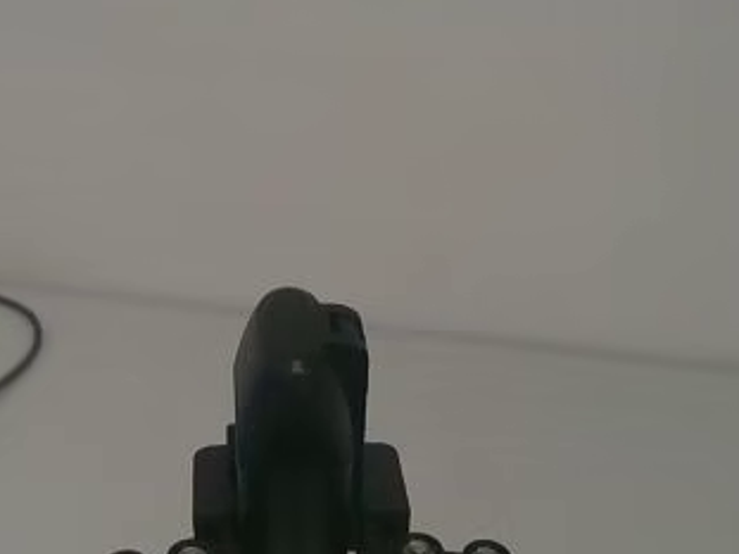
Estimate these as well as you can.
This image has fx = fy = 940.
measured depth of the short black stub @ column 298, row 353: 15 cm.
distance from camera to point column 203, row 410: 51 cm.
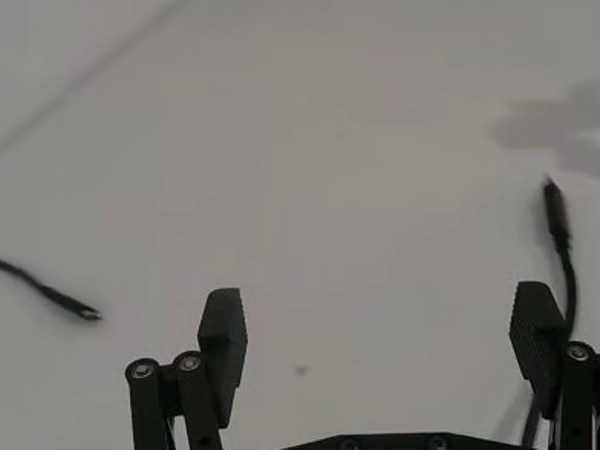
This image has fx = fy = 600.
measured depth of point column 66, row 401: 30 cm.
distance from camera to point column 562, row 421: 12 cm.
